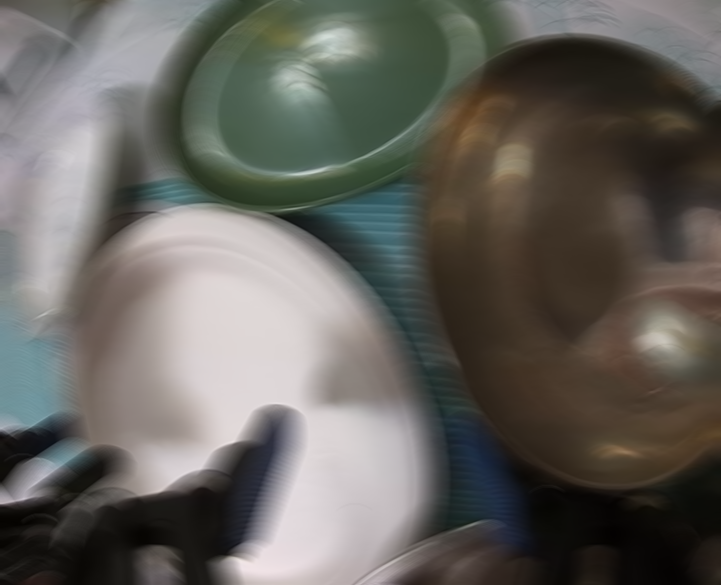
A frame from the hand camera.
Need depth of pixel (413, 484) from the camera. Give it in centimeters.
11.2
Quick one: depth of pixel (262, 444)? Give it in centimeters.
8.5
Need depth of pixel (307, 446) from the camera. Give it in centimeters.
14.0
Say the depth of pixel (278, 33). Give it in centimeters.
15.1
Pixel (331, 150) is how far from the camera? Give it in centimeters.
14.3
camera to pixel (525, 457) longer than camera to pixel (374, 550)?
Nope.
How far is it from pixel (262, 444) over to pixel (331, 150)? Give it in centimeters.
11.9
